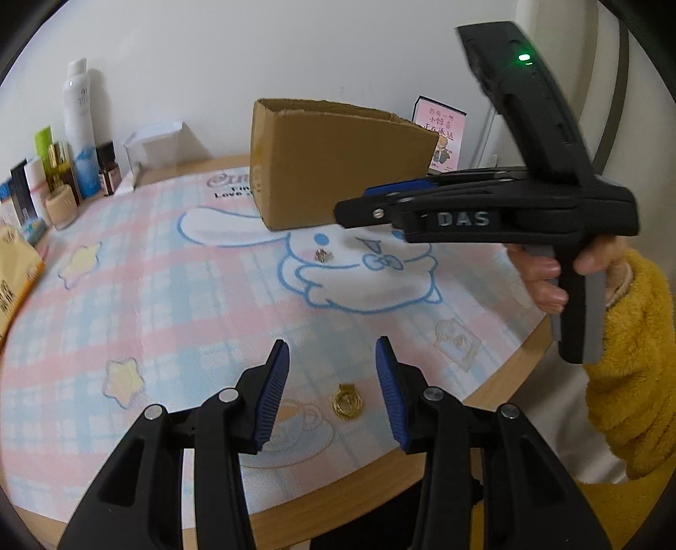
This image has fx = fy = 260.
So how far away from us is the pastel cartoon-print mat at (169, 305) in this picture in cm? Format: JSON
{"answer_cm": 16.5}

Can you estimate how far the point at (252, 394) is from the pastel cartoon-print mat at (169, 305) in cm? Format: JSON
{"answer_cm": 12.9}

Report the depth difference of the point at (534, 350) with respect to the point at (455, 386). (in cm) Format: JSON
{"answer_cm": 3.7}

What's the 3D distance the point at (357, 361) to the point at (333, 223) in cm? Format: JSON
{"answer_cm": 15.5}

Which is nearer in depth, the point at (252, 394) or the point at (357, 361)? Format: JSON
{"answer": "point at (252, 394)"}

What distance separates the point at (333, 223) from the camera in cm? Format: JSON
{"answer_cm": 26.7}

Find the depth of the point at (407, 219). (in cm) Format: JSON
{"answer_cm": 11.3}

